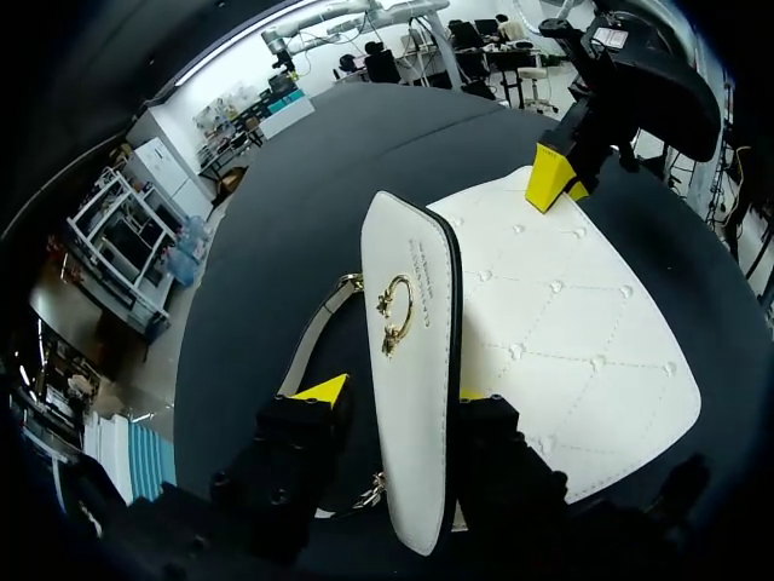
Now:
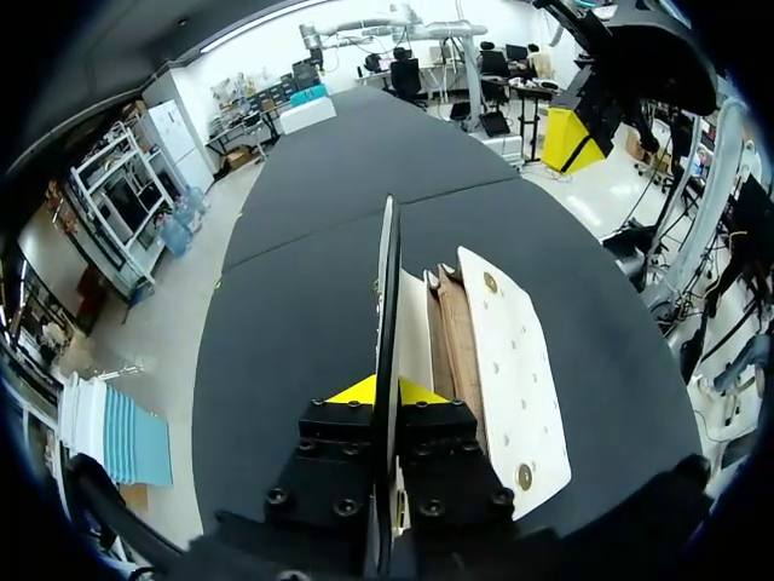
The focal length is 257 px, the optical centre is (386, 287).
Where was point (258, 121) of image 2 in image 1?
[245, 141]
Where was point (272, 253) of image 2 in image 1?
[249, 237]
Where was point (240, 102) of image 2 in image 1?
[224, 126]
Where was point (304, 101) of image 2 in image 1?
[282, 106]
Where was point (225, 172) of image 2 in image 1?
[223, 197]
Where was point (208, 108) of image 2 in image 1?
[194, 138]
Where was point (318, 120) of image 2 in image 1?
[298, 119]
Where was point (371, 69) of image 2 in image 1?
[348, 69]
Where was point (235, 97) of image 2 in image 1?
[218, 123]
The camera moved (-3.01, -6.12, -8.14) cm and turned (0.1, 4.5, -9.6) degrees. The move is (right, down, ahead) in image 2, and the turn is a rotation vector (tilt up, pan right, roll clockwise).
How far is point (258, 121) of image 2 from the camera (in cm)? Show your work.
Match in image 1: (245, 141)
Lens distortion: too large to triangulate
Depth ≈ 313.1 cm
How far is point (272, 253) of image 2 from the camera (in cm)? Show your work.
Match in image 1: (249, 237)
Lens distortion: too large to triangulate
Depth ≈ 45.7 cm
